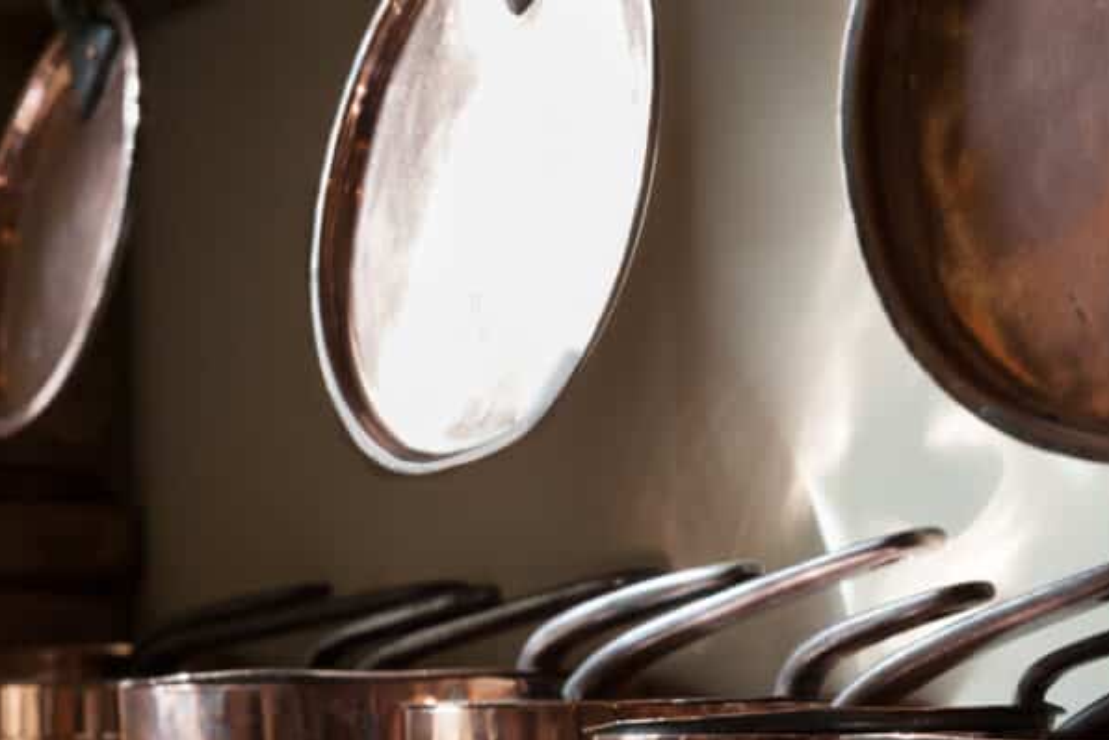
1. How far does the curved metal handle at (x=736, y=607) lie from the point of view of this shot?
2041 mm.
